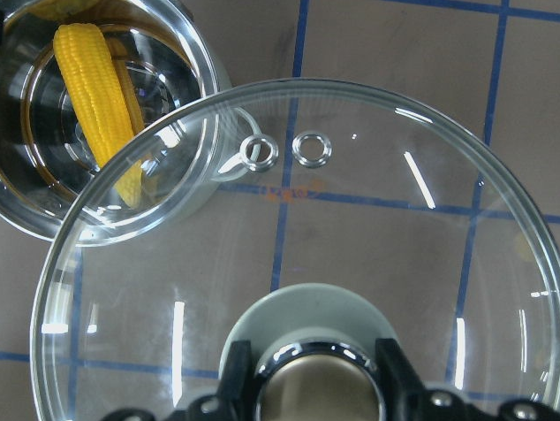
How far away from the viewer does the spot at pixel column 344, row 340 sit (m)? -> 0.136 meters
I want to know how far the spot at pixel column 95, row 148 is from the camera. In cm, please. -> 39.4 centimeters
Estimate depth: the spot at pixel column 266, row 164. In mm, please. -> 212 millimeters
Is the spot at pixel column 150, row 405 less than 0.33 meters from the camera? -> Yes
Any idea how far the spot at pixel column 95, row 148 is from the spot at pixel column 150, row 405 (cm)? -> 26.9 centimeters
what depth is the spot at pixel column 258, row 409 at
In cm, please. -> 12.7 centimeters
